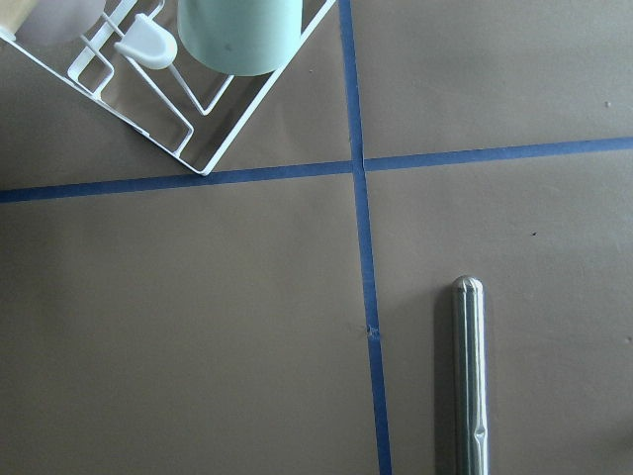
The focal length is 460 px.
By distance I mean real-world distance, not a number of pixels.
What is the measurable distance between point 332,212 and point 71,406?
0.838ft

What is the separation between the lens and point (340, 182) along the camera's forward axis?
1.200ft

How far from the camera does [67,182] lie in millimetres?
361

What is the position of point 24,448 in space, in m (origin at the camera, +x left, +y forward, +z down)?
(0.230, 0.358, 0.164)

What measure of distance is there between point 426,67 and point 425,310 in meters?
0.193

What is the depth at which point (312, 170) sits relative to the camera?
0.365 m

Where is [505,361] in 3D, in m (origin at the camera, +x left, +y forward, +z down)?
(-0.151, 0.367, 0.097)

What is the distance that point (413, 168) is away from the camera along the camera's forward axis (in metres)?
0.367

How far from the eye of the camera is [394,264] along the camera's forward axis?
366 mm

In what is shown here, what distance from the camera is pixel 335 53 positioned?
0.366m

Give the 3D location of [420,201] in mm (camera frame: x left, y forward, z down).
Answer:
(-83, 367, -31)

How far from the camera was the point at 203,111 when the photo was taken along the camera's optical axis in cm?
34.8

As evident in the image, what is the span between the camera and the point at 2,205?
0.360m

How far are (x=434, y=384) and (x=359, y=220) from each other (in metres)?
0.144

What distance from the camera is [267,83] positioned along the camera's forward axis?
0.363m

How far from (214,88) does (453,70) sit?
7.50 inches

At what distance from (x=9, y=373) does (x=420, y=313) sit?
327mm

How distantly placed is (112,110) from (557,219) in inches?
14.26
